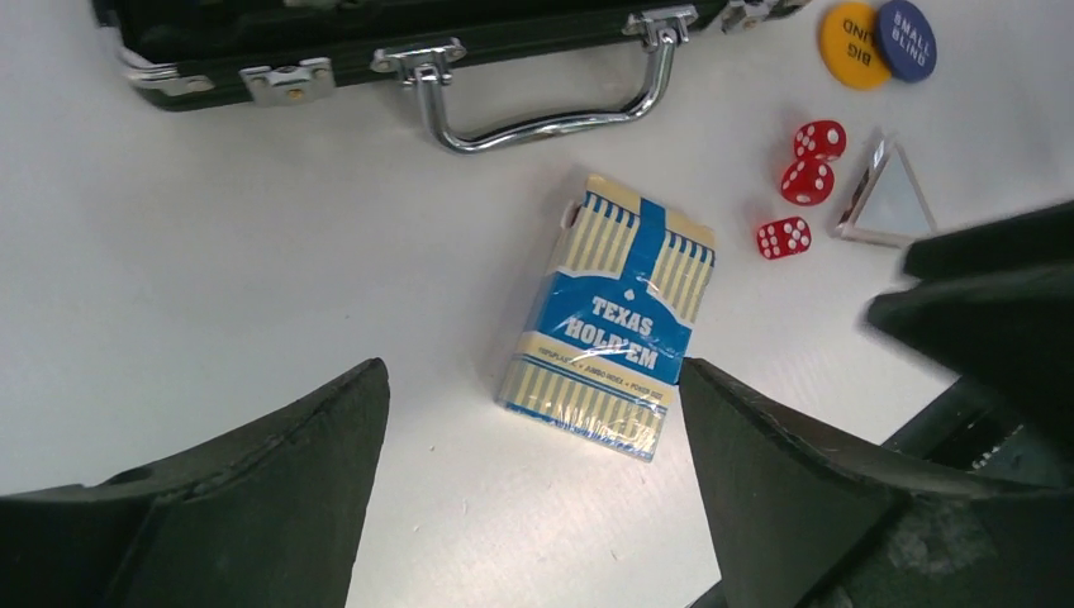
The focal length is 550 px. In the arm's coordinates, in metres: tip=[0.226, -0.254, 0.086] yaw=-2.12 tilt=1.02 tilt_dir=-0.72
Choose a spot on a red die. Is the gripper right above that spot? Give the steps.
Red die: at (784, 237)
Where the gripper would land: (483, 371)
Offset right in the image ≈ 0.139 m
Offset up in the image ≈ 0.062 m
Image right, in the arm's axes = (cos(yaw), sin(yaw)) = (cos(-2.12), sin(-2.12)) = (-0.522, -0.853)
Image up, in the arm's axes = (-sin(yaw), cos(yaw)) = (0.853, -0.522)
Move = offset right · image right + offset up · image up = 0.139 · (-0.522, -0.853) + 0.062 · (0.853, -0.522) = (-0.020, -0.151) m
Target = tip + move = (0.226, -0.254) + (-0.020, -0.151) = (0.206, -0.405) m
Length of the move = √((-0.020)² + (-0.151)²) = 0.152 m
Lined up (within 0.02 m)? 0.152 ≥ 0.02, so no
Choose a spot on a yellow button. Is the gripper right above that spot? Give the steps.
Yellow button: at (855, 63)
Where the gripper would land: (483, 371)
Offset right in the image ≈ 0.199 m
Offset up in the image ≈ 0.163 m
Image right, in the arm's axes = (cos(yaw), sin(yaw)) = (cos(-2.12), sin(-2.12)) = (-0.522, -0.853)
Image up, in the arm's axes = (-sin(yaw), cos(yaw)) = (0.853, -0.522)
Move = offset right · image right + offset up · image up = 0.199 · (-0.522, -0.853) + 0.163 · (0.853, -0.522) = (0.035, -0.255) m
Target = tip + move = (0.226, -0.254) + (0.035, -0.255) = (0.261, -0.509) m
Length of the move = √(0.035² + (-0.255)²) = 0.257 m
Lined up (within 0.02 m)? 0.257 ≥ 0.02, so no
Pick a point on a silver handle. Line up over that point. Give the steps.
Silver handle: at (419, 62)
Where the gripper would land: (483, 371)
Offset right in the image ≈ -0.031 m
Offset up in the image ≈ 0.112 m
Image right, in the arm's axes = (cos(yaw), sin(yaw)) = (cos(-2.12), sin(-2.12)) = (-0.522, -0.853)
Image up, in the arm's axes = (-sin(yaw), cos(yaw)) = (0.853, -0.522)
Move = offset right · image right + offset up · image up = -0.031 · (-0.522, -0.853) + 0.112 · (0.853, -0.522) = (0.112, -0.032) m
Target = tip + move = (0.226, -0.254) + (0.112, -0.032) = (0.338, -0.286) m
Length of the move = √(0.112² + (-0.032)²) = 0.116 m
Lined up already (within 0.02 m)? 0.116 ≥ 0.02, so no
